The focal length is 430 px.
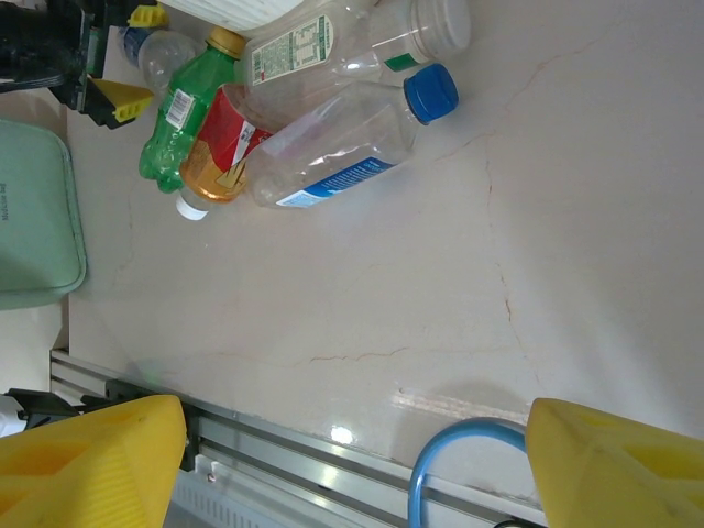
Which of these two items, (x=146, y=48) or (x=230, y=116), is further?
(x=146, y=48)

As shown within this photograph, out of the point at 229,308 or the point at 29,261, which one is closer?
the point at 229,308

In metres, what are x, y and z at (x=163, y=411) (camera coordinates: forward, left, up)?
(0.085, 0.037, -0.029)

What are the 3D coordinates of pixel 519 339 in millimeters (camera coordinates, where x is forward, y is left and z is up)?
(262, -103, -46)

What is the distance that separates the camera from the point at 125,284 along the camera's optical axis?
0.556 m

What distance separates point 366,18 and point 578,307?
0.708ft

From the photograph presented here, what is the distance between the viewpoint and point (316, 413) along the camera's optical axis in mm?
361

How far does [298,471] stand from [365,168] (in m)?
0.265

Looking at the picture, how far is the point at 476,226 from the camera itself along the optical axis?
27.7cm

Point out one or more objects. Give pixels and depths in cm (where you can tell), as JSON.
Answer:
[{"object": "green bottle", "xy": [176, 121], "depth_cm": 38.1}, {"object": "red-labelled bottle", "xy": [226, 143], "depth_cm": 34.0}, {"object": "clear blue-labelled bottle", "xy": [341, 149]}]

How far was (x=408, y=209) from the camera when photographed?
0.307m

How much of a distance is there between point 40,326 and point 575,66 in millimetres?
810

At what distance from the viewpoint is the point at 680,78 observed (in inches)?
8.40

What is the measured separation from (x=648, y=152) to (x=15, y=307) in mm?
718

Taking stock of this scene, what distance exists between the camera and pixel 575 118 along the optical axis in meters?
0.241

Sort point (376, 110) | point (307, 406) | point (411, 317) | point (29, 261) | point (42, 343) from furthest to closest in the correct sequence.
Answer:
point (42, 343) > point (29, 261) > point (307, 406) > point (411, 317) > point (376, 110)

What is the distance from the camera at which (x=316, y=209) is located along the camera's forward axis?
358mm

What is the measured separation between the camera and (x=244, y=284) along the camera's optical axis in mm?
414
